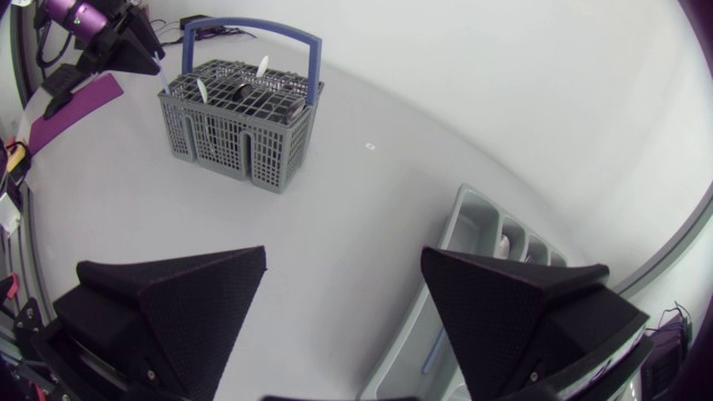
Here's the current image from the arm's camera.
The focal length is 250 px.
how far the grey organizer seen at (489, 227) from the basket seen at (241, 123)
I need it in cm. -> 40.1 cm
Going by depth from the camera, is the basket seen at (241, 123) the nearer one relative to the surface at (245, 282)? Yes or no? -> no
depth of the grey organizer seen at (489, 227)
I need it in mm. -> 369 mm
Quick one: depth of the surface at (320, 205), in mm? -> 365 mm
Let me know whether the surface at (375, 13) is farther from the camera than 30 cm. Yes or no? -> yes
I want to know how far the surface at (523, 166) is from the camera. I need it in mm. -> 579 mm
